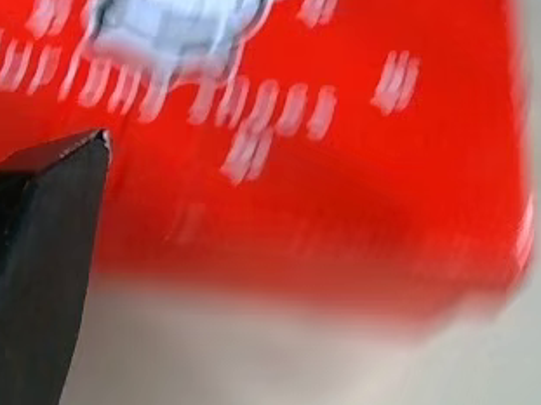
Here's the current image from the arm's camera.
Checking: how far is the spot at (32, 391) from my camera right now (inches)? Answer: Roughly 3.0 inches
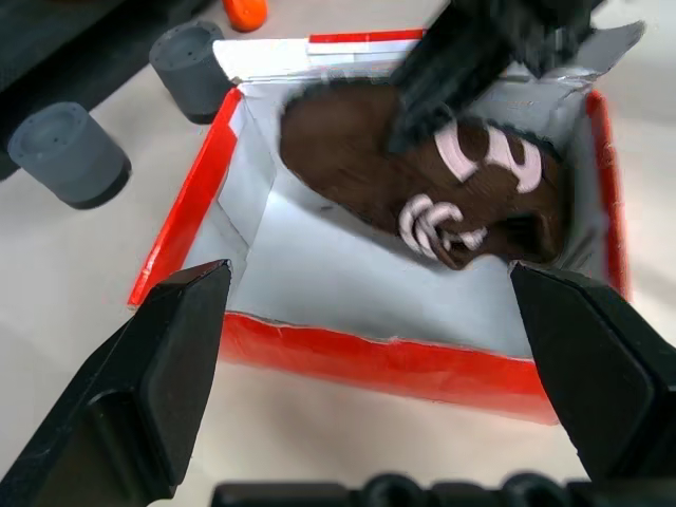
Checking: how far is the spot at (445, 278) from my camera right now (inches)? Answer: Roughly 9.5 inches
